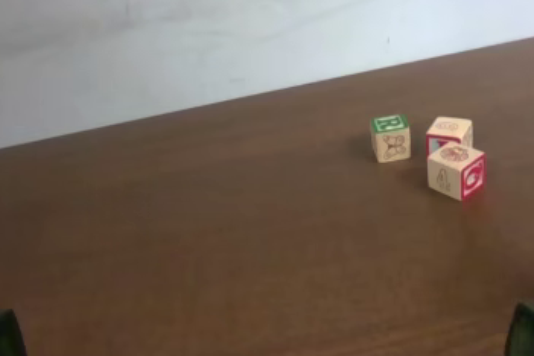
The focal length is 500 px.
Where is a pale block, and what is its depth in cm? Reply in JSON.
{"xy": [455, 163], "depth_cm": 36.4}
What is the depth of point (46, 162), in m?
0.58
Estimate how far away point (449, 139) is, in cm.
39.7
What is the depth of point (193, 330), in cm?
31.9
